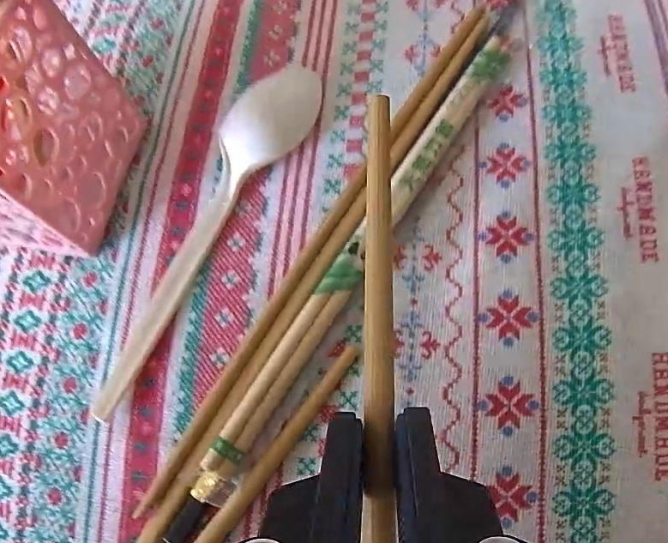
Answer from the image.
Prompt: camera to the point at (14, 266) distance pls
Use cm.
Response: 27.2

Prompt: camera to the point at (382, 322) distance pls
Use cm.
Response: 13.7

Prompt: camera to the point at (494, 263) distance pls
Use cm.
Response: 21.7

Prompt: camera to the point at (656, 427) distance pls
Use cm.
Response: 18.1

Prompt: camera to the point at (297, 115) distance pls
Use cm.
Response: 25.0

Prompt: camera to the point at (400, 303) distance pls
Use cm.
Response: 22.0

